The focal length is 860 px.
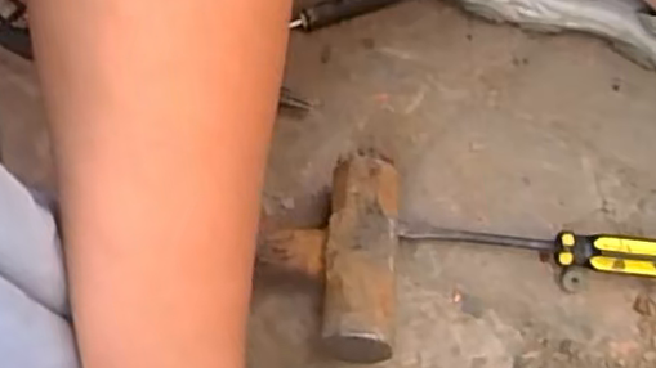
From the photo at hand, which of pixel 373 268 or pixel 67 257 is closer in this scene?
pixel 67 257

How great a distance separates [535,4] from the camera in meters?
0.497

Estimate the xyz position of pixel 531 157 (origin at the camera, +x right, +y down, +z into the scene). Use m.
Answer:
(0.117, -0.015, 0.485)

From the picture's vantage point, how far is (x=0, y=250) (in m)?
0.248

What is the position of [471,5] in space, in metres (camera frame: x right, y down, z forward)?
(0.087, -0.108, 0.518)

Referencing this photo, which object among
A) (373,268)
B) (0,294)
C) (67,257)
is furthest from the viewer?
(373,268)

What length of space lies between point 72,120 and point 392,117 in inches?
10.55

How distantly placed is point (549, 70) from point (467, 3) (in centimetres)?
6.4

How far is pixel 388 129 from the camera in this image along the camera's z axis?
50.5cm

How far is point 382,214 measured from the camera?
0.439 metres

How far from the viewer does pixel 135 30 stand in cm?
24.9

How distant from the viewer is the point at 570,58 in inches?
20.43

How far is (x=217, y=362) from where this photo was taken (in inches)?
11.45

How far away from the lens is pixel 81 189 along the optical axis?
0.895 feet

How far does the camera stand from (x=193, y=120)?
0.851 feet

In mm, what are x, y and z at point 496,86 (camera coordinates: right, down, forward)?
(101, -58, 506)

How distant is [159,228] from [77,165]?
31mm

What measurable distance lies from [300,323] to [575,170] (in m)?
0.179

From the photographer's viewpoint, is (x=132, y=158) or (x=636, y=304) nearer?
(x=132, y=158)

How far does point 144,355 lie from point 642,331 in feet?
0.899

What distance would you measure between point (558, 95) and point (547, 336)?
0.483 ft

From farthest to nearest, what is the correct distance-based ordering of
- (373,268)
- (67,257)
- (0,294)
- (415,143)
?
(415,143) > (373,268) > (67,257) > (0,294)
